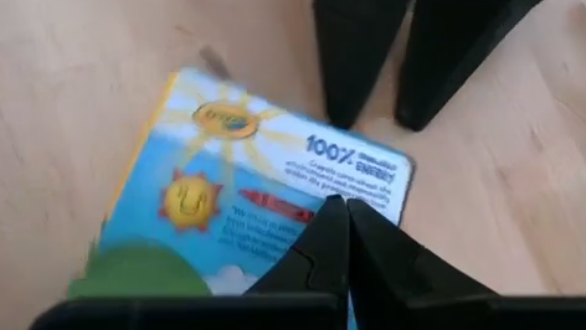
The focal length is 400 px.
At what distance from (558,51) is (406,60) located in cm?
7.8

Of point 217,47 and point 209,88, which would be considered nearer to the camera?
point 209,88

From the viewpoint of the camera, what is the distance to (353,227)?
0.088 m

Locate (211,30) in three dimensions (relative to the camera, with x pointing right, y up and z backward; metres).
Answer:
(-0.028, 0.046, -0.138)

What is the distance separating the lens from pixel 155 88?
13.0 centimetres

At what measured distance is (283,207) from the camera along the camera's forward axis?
112mm

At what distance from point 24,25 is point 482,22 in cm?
14.9

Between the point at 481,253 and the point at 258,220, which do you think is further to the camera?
the point at 481,253

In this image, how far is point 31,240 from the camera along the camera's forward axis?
114 millimetres

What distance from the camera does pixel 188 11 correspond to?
0.137 metres

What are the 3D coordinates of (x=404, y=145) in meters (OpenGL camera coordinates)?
(0.041, 0.007, -0.145)

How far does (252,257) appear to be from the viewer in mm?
108

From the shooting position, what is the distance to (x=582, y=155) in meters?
0.161

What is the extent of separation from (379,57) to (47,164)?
0.335 ft

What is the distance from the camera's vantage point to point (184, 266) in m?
0.104

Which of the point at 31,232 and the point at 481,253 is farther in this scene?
the point at 481,253

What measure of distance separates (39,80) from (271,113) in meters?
0.072
